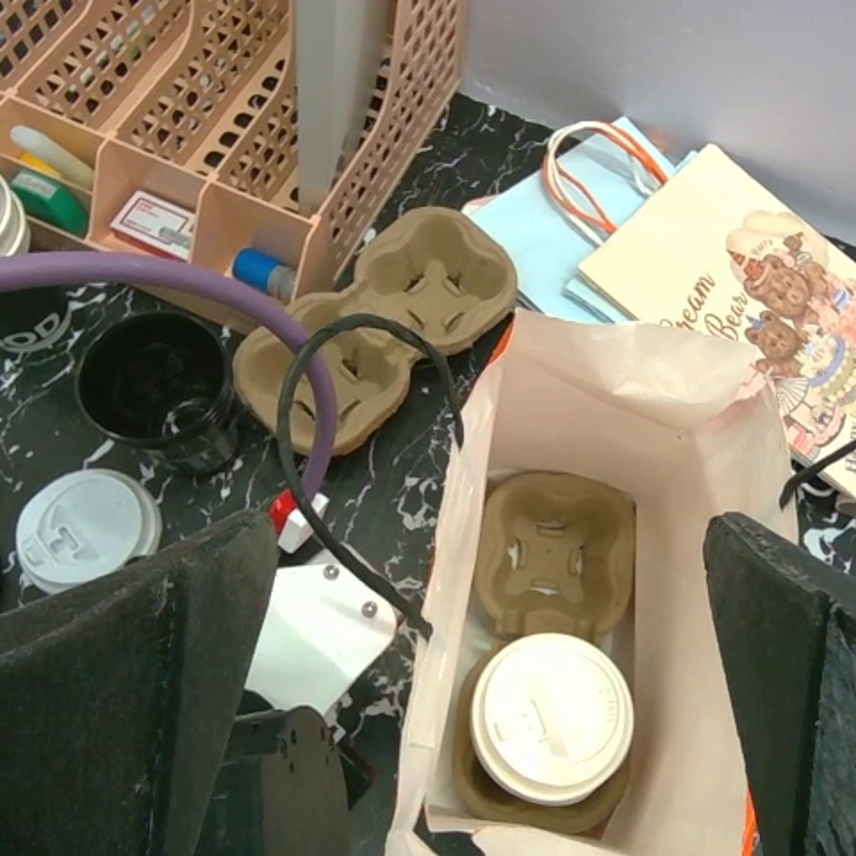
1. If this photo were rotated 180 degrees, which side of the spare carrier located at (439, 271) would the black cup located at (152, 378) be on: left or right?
right
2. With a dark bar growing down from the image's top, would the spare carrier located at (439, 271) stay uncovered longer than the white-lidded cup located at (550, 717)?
no
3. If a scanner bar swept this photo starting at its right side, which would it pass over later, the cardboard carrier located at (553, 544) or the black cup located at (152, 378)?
the black cup
